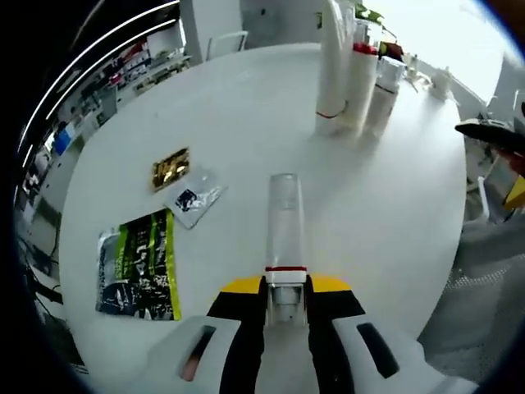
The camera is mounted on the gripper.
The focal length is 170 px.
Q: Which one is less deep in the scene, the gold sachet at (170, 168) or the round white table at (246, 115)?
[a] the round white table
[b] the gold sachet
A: [b] the gold sachet
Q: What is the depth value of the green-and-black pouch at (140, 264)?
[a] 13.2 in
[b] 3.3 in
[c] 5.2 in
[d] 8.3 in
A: [c] 5.2 in
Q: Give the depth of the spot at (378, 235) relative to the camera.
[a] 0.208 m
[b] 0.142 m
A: [b] 0.142 m
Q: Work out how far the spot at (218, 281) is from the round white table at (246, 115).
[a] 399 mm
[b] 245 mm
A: [b] 245 mm
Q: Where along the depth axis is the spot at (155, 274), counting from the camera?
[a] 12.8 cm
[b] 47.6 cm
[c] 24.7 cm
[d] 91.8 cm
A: [a] 12.8 cm
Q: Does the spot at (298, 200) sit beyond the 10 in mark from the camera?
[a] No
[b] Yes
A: [a] No
